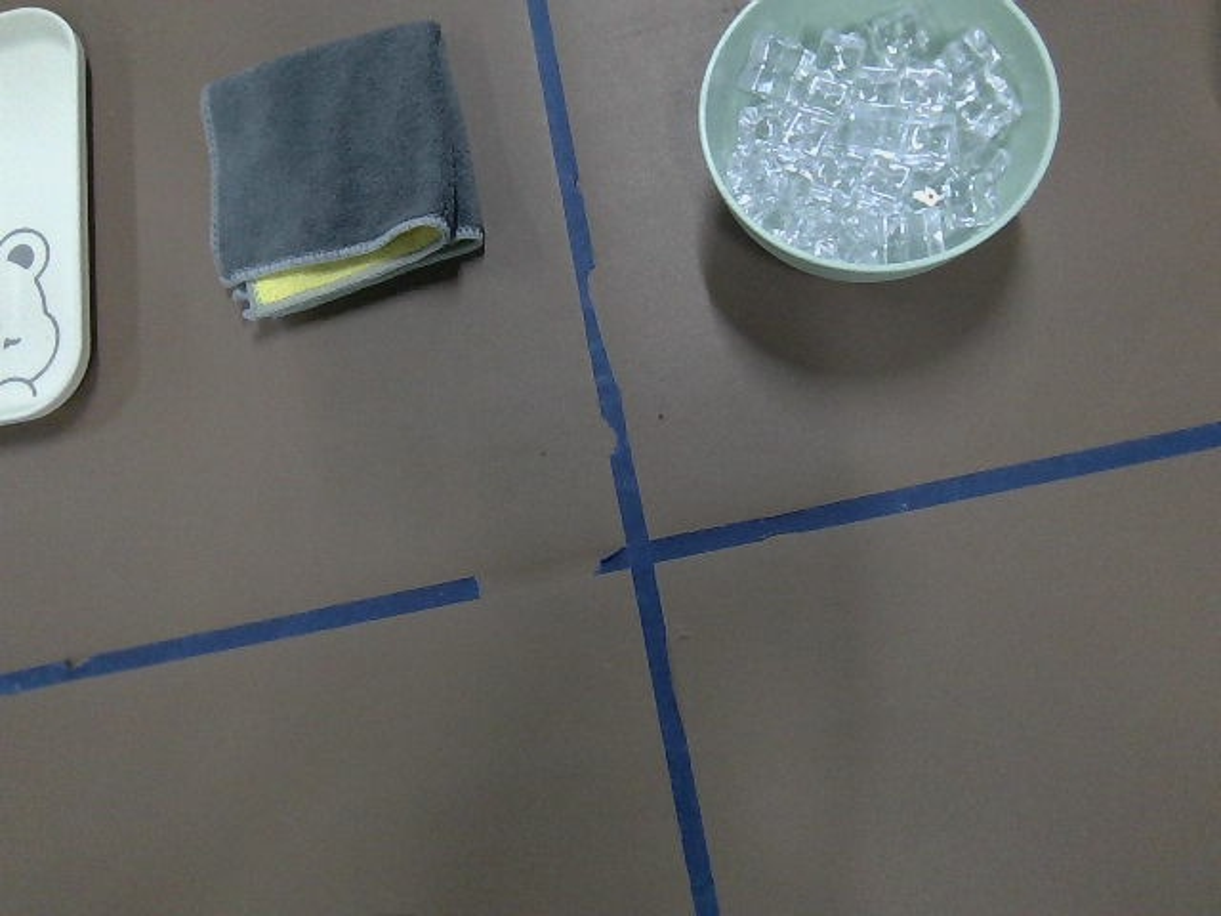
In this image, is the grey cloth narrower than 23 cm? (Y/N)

Y

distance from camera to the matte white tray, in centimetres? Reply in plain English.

45.0 cm, roughly.

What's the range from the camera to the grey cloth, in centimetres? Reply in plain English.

Estimated at 41.5 cm.

